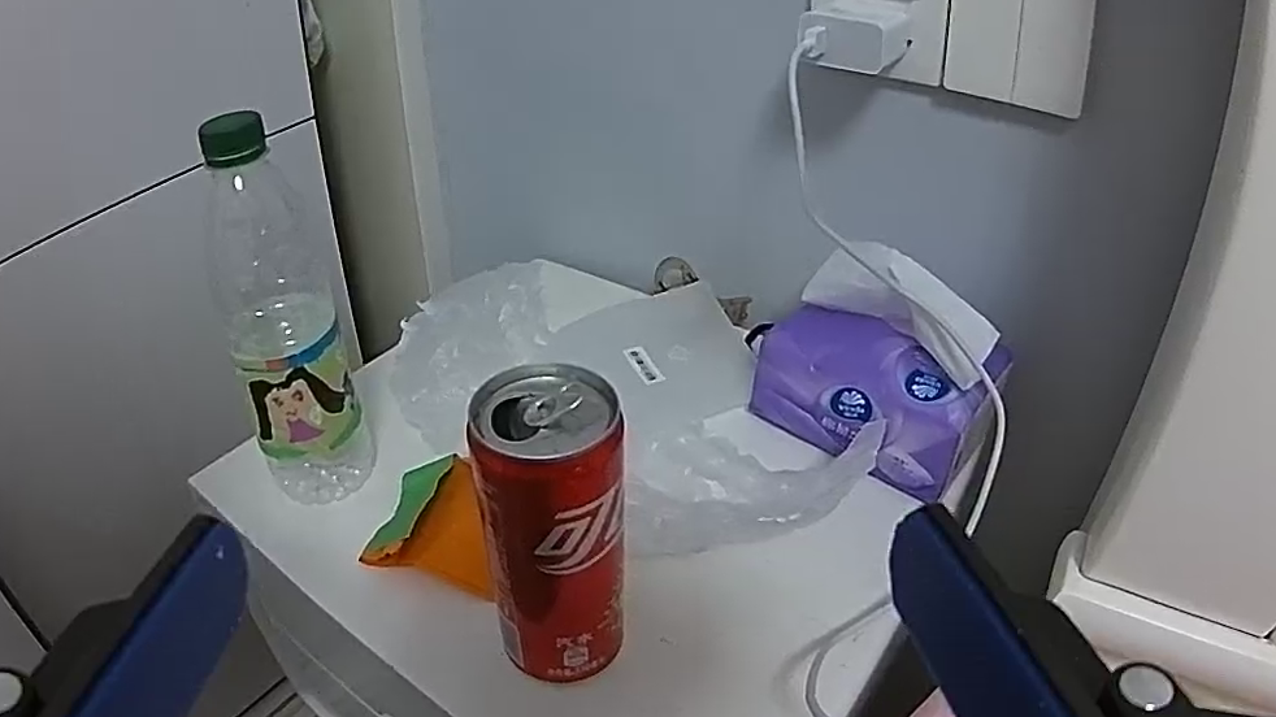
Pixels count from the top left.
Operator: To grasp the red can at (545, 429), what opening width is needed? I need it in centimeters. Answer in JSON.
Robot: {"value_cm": 4.9}
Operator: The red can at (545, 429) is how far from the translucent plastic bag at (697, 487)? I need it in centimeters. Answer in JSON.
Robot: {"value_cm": 18.7}
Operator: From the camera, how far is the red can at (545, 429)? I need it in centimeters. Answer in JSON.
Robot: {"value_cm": 27.2}
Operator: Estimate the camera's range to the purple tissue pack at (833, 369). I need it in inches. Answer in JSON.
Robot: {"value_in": 16.6}
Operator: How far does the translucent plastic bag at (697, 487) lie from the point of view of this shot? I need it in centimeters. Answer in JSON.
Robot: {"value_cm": 43.1}
